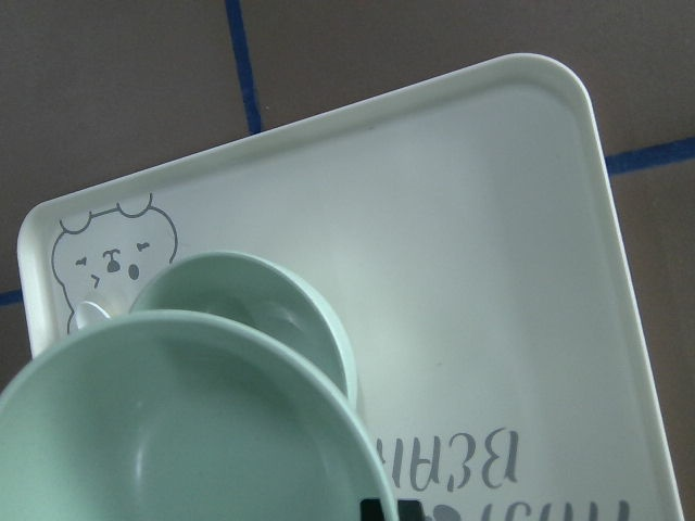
Prompt: Give me the range from the camera to pixel (634, 394). A rough figure will do.
Response: Around 23 centimetres.

Prompt: camera to pixel (121, 17) distance pls
A rough figure will do.
Response: The camera is 34 centimetres from pixel (121, 17).

Prompt: How much distance separates the camera from pixel (572, 497)? A rough figure will do.
Response: Pixel (572, 497) sits about 24 centimetres away.

Prompt: Let me know the depth of pixel (201, 201). A rough figure will do.
Response: 32 centimetres.

Prompt: Which one is closer to the lens, pixel (39, 193) or pixel (315, 148), in this image?
Response: Pixel (315, 148) is closest.

Prompt: Quick sanity check: pixel (216, 114) more than 60 centimetres out from the camera? True or false?
Response: False

